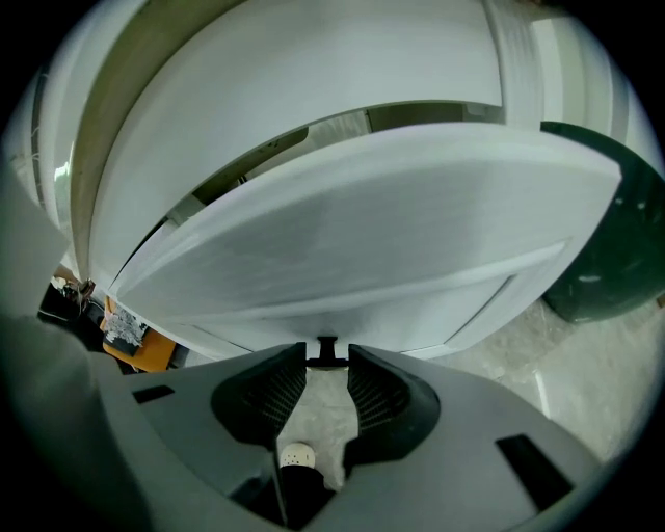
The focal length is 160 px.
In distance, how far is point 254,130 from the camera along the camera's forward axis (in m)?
0.061

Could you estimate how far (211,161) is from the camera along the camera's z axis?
6.9 centimetres

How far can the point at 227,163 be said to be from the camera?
0.286 ft

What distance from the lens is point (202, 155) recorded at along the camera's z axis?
6.5 cm

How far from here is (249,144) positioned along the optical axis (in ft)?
0.248

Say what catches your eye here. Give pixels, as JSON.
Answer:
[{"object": "dark green bin", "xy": [613, 239]}, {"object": "small black handle", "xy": [326, 353]}]
